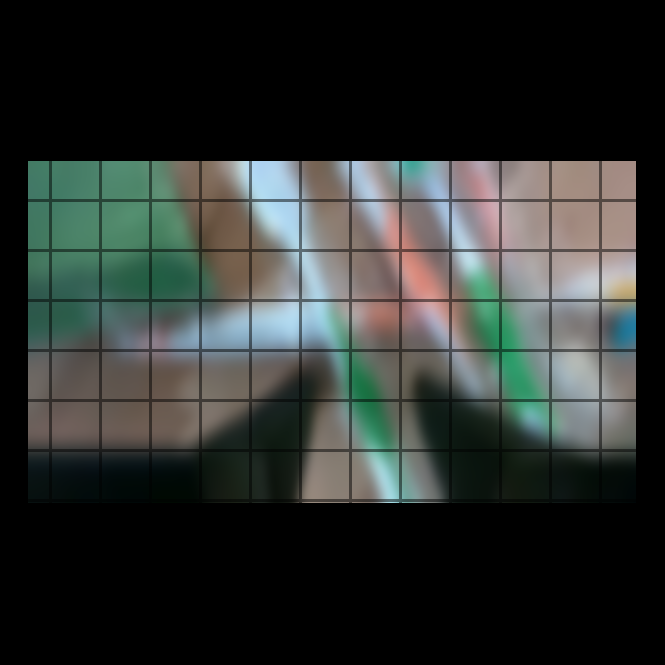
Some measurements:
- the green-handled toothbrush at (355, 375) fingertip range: 2 centimetres
